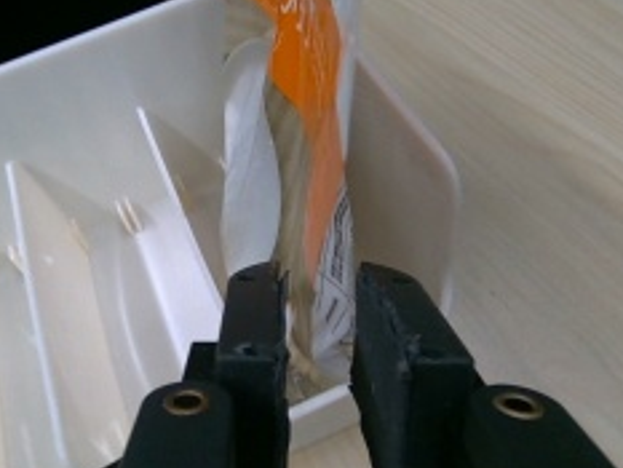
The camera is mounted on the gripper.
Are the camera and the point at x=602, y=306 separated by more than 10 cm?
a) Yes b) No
a)

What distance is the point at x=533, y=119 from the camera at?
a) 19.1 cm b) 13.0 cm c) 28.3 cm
c)

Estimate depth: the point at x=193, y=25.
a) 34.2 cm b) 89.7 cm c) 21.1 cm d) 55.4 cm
c)

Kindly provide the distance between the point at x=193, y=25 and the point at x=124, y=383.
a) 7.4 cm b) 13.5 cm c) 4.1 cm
b)

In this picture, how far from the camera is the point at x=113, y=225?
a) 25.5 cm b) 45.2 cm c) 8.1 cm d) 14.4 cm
a)

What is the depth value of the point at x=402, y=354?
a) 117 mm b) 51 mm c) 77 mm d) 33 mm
c)

